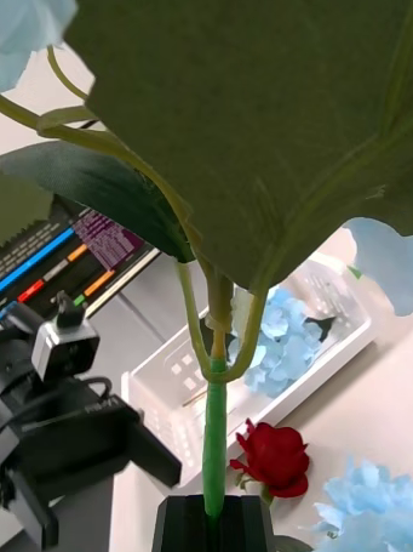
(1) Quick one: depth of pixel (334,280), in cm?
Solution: 64.4 centimeters.
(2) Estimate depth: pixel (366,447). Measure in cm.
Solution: 50.2 centimeters.
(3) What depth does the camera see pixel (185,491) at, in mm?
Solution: 593 millimeters.
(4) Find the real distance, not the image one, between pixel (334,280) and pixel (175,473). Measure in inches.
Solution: 14.6 inches.
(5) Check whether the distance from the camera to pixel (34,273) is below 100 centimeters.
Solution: No.
